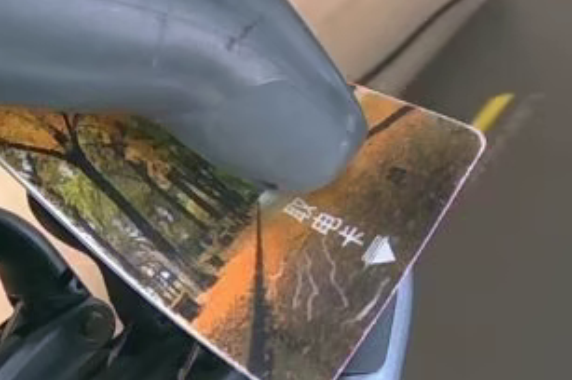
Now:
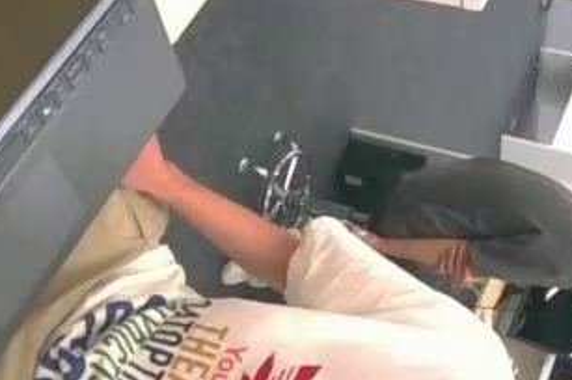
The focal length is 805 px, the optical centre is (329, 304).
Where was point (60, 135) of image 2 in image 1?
hidden
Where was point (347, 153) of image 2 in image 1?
out of view
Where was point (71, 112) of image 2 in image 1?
hidden
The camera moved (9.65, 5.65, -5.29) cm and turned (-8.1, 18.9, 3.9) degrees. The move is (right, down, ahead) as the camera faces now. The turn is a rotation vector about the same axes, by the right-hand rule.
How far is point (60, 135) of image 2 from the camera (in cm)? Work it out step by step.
Same point in image 1: hidden, so can't triangulate
Estimated depth ≈ 63.0 cm
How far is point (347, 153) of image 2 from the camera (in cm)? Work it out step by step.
Same point in image 1: out of view, so can't triangulate
Estimated depth ≈ 300.6 cm
